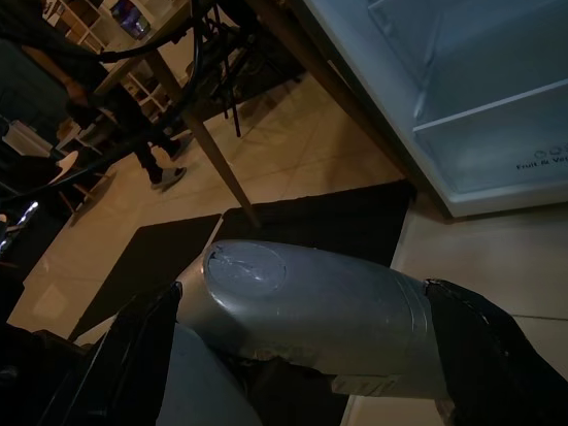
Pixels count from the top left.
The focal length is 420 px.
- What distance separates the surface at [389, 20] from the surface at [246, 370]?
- Approx. 0.753 metres
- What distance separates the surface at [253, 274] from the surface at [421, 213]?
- Approx. 0.834 metres
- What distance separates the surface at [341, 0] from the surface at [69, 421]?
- Approx. 0.777 metres
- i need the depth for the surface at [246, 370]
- Approx. 0.268 metres
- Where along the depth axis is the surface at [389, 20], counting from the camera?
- Approx. 0.808 metres
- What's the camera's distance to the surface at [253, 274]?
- Approx. 0.274 metres
